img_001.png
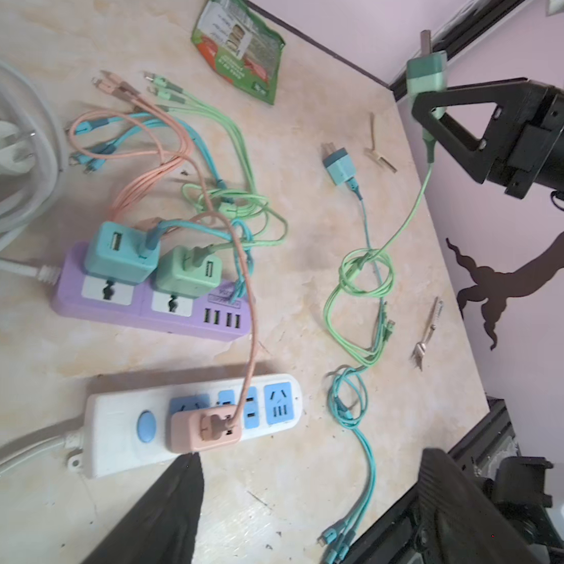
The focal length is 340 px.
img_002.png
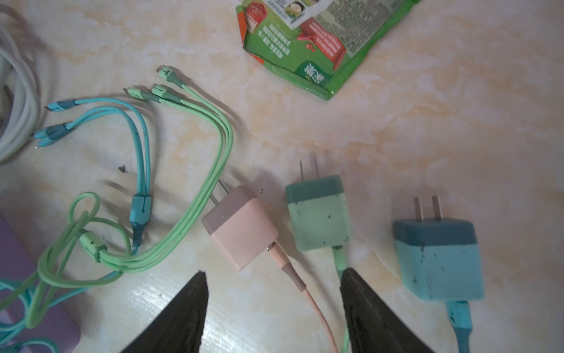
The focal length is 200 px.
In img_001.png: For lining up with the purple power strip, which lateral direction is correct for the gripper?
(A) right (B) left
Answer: (B)
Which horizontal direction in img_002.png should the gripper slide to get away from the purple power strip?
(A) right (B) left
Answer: (A)
